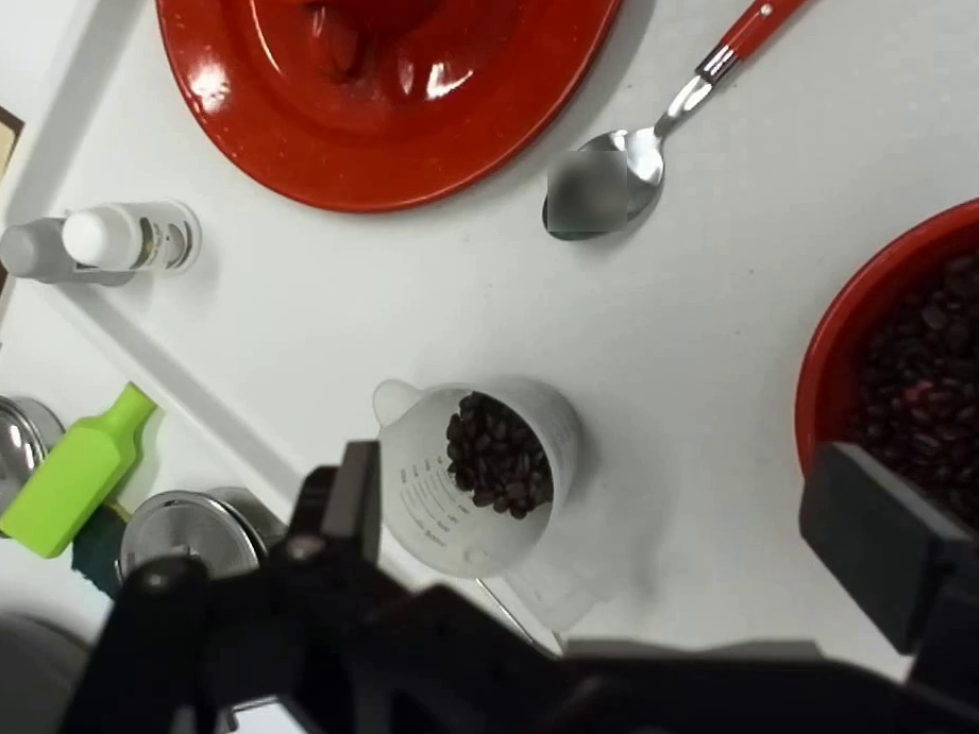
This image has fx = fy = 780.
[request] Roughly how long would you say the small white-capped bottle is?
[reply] I'd say 78 millimeters.
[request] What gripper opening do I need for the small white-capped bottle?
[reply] That'd be about 37 millimeters.
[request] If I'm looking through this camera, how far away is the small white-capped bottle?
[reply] 439 millimeters or so.
